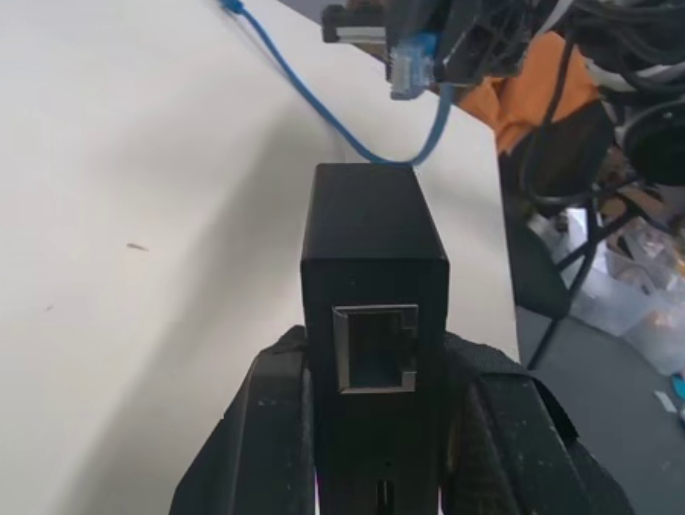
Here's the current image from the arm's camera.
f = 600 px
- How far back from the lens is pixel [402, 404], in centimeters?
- 7.9cm.
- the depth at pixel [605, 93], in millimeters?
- 351mm.
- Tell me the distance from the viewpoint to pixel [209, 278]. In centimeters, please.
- 23.3cm.
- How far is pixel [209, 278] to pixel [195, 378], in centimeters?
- 5.4cm.
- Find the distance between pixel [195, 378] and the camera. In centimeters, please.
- 18.9cm.
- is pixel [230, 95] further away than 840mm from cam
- No.
